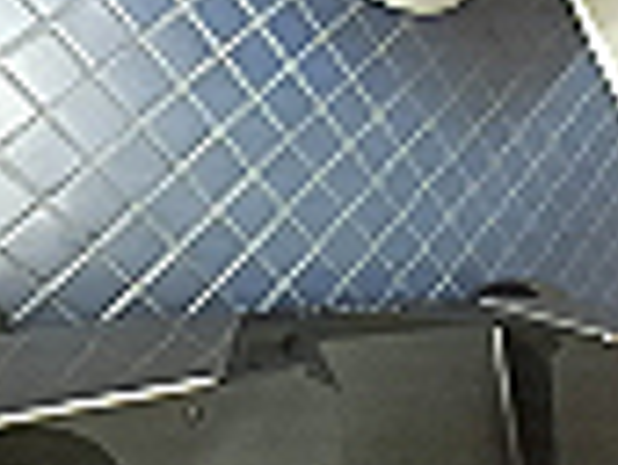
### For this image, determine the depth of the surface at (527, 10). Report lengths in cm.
84.3 centimeters

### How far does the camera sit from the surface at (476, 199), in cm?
80.3 centimeters

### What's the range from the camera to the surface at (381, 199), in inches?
28.9 inches

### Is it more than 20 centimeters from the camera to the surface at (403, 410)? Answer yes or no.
Yes

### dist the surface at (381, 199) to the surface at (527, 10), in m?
0.348 meters

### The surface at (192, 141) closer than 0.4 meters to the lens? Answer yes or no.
No

